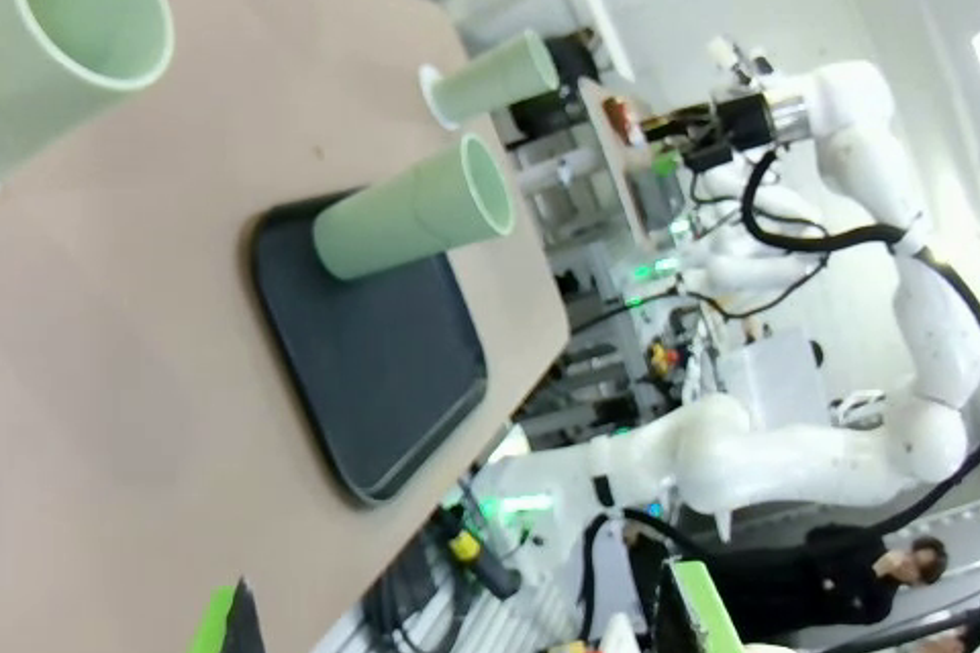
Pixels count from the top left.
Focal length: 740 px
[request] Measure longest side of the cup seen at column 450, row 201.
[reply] 173 millimeters
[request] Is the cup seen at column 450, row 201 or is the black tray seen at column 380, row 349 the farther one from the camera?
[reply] the black tray
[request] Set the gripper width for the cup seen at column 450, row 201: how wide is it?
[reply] 69 millimeters
